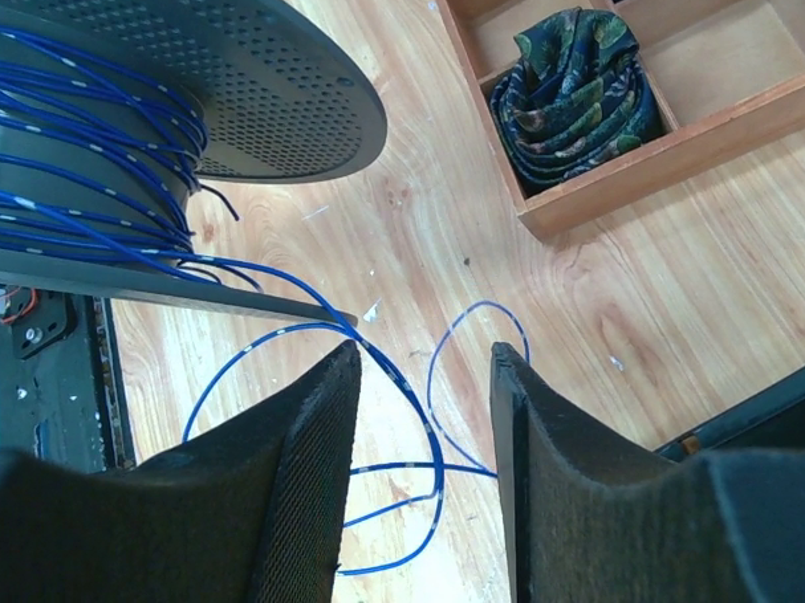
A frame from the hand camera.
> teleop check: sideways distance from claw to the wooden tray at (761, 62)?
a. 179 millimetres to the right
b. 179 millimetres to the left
a
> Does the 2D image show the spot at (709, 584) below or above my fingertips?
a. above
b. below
b
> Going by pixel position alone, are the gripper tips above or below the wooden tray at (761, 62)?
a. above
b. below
b
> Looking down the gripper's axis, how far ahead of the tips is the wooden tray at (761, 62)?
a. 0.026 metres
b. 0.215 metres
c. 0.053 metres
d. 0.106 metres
b
